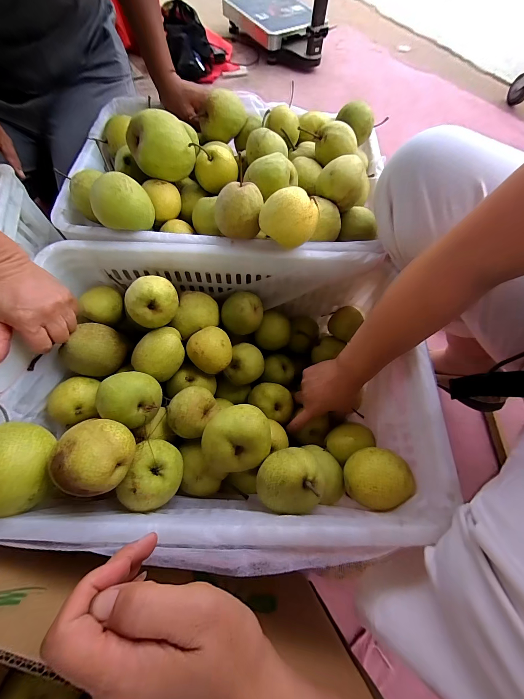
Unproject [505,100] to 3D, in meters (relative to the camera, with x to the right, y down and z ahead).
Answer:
(1.048, -1.070, 1.166)

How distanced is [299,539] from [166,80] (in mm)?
732

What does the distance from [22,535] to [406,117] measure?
1555 mm

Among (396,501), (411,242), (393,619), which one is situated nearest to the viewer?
(393,619)

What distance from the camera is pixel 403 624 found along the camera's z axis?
0.232m

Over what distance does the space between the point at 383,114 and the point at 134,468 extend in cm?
146.0

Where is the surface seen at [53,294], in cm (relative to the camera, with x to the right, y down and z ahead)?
(-25.9, -6.8, 33.6)

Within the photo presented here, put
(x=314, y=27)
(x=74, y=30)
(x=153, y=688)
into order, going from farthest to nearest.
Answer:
(x=314, y=27) → (x=74, y=30) → (x=153, y=688)

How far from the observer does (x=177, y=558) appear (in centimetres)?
24.1

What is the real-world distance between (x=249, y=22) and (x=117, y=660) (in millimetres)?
1876

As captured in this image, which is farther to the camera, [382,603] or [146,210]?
[146,210]

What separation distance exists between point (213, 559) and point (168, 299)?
0.300 m

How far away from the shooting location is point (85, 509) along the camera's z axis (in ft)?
0.955

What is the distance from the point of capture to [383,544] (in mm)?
259

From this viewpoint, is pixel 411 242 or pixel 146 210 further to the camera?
pixel 146 210

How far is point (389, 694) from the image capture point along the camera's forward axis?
38.1 centimetres

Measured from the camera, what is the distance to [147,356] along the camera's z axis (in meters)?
0.375

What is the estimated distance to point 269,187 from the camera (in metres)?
0.390

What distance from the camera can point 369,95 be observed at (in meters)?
1.130

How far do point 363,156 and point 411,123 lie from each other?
876 mm

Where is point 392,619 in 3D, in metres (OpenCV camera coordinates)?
(0.116, 0.241, 0.241)

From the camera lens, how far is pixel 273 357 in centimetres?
50.8
